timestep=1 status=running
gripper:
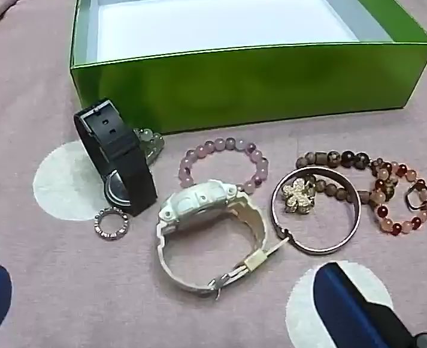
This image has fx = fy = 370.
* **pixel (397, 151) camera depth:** 27.6 cm.
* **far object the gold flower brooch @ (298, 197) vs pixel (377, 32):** Pixel (377, 32).
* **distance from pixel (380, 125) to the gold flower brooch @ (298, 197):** 11.8 cm.
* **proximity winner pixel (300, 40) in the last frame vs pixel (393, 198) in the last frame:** Pixel (393, 198) in the last frame.
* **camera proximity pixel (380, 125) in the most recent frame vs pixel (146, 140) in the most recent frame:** Pixel (146, 140) in the most recent frame.
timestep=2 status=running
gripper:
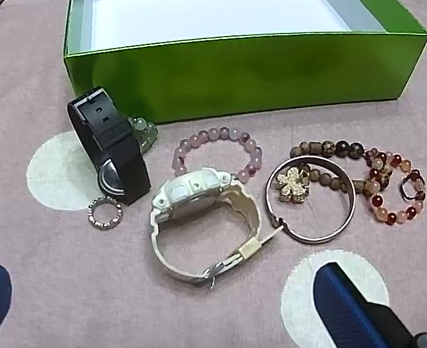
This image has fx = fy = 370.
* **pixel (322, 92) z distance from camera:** 27.7 cm.
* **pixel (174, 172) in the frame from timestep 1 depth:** 25.4 cm.
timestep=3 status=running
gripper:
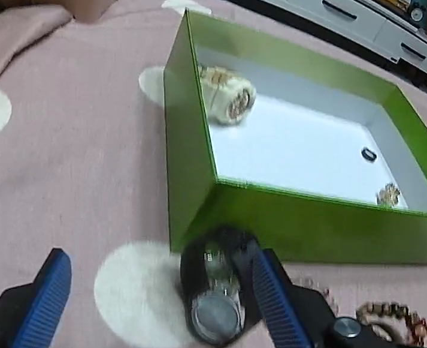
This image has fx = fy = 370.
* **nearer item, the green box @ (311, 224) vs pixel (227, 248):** Pixel (227, 248).
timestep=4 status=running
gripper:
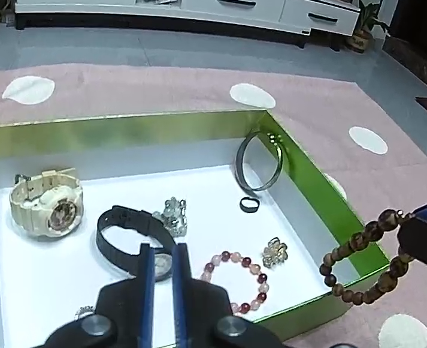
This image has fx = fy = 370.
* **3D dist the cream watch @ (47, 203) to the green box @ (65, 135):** 6.7 cm.
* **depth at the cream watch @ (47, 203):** 25.8 cm.
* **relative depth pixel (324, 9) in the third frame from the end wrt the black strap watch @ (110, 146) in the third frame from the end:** 18.1 cm.
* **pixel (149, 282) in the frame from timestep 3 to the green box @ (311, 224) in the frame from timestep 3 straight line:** 10.3 cm.
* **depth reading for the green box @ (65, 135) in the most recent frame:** 29.5 cm.
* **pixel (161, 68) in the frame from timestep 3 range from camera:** 36.2 cm.
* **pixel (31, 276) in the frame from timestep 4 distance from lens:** 24.9 cm.
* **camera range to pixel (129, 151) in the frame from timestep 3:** 27.0 cm.
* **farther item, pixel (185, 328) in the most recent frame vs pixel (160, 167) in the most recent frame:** Pixel (160, 167) in the most recent frame.
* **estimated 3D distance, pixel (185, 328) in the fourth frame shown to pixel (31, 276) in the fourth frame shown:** 21.7 cm.
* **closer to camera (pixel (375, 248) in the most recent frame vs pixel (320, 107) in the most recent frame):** Pixel (375, 248) in the most recent frame.
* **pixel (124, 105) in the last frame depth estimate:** 45.3 cm.
